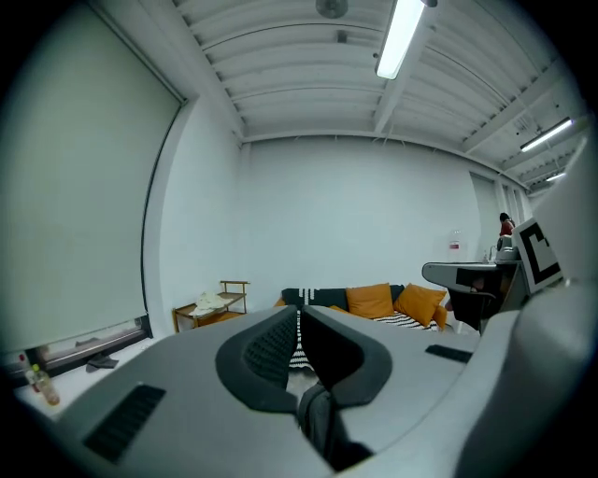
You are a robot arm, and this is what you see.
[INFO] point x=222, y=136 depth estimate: 156.5 cm
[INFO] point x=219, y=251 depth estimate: 164.0 cm
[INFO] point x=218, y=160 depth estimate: 155.5 cm
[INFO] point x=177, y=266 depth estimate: 101.7 cm
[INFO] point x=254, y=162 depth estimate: 216.6 cm
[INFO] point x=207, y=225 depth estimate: 144.4 cm
